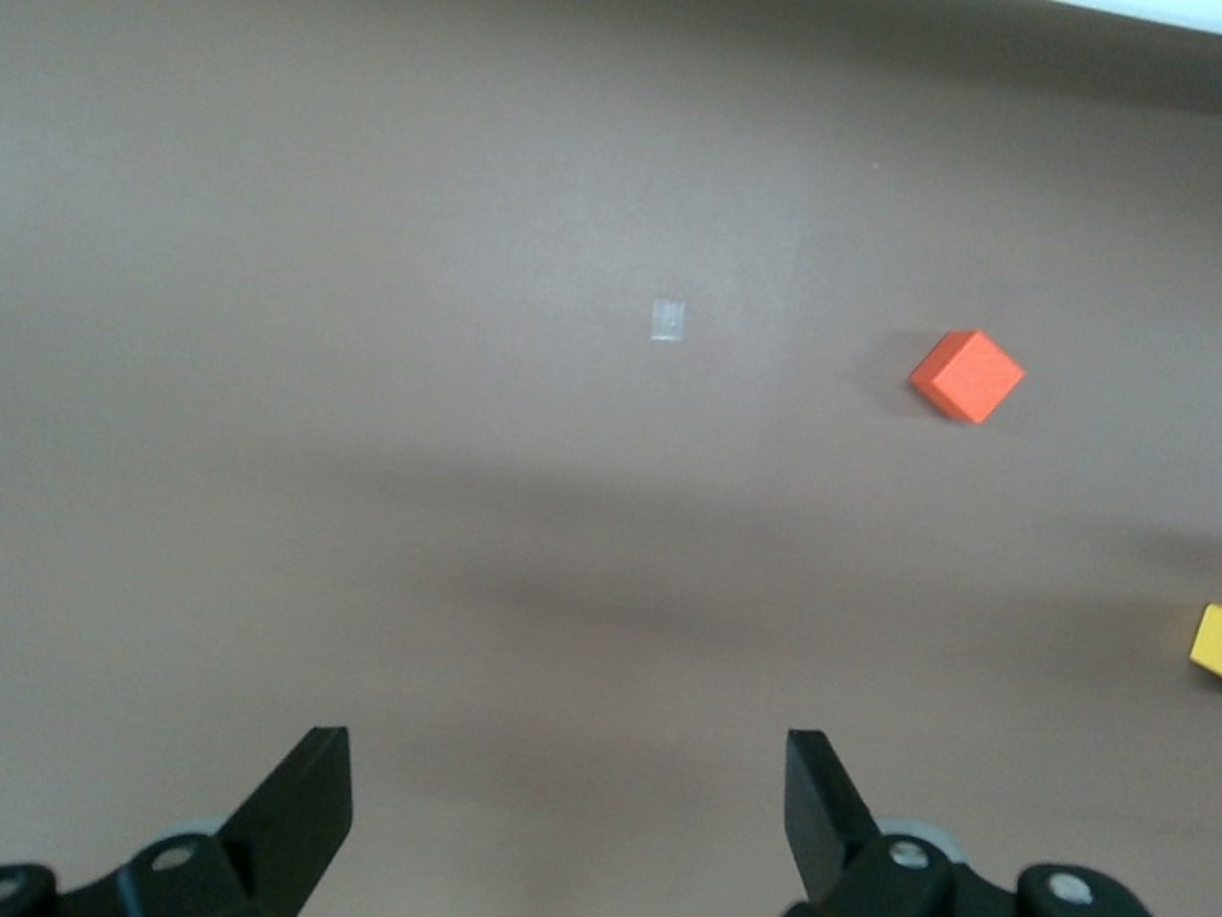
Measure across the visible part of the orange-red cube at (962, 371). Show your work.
True span ≈ 6.1 cm
Opposite edges: (936, 348), (999, 404)
Span in the image = √((999 - 936)² + (404 - 348)²) = 84 px
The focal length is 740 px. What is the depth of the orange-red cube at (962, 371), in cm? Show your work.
Depth = focal length · true span / span in the image = 740 · 6.1 / 84 = 53.7 cm
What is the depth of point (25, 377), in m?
0.593
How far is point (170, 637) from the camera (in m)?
0.624
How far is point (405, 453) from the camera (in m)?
0.598
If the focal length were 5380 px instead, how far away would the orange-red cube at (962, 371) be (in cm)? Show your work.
Depth = focal length · true span / span in the image = 5380 · 6.1 / 84 = 390.7 cm
